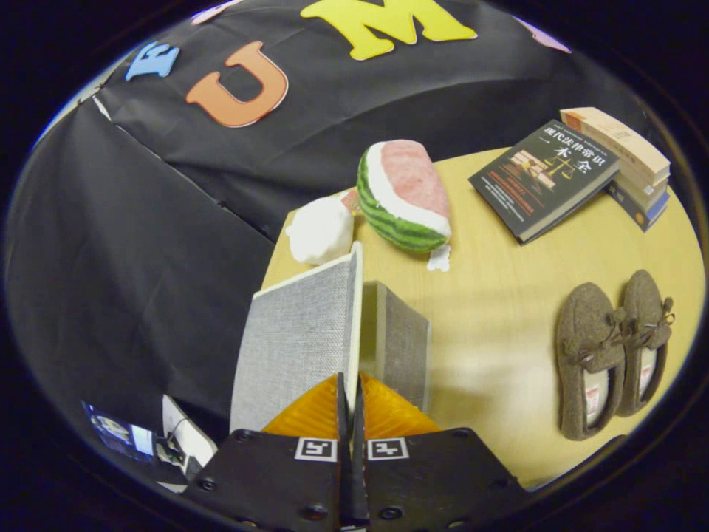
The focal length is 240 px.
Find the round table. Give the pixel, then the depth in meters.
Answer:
[506,295], 0.292 meters

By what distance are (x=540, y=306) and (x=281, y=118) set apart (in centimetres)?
78.6

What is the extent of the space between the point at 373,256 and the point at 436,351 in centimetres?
24.2

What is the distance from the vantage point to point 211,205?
31.52 inches

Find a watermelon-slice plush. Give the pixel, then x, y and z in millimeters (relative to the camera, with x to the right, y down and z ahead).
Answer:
(403,193), at (75, -129, 347)

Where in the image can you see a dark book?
[542, 179]

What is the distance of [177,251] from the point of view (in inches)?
27.69

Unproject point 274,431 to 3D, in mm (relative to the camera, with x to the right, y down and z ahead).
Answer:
(-34, 80, 72)

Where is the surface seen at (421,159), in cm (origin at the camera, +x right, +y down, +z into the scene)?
(12.5, -22.9, 39.4)

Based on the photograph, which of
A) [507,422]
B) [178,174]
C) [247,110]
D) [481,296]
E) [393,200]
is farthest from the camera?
[178,174]

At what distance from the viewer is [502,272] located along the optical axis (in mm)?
313

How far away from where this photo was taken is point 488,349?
0.873 ft

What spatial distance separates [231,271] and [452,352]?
889mm

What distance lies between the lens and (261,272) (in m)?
1.011

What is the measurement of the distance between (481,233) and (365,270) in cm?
23.0

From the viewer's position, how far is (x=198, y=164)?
0.661 m

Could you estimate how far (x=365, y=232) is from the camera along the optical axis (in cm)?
52.1

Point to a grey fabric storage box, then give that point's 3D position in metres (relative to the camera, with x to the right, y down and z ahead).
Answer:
(403, 340), at (0.051, 0.089, 0.232)

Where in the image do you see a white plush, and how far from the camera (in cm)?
(320, 231), 44.9 cm

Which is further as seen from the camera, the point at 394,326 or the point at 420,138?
the point at 420,138

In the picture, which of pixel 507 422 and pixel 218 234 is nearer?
pixel 507 422

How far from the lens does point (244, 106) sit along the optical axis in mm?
489
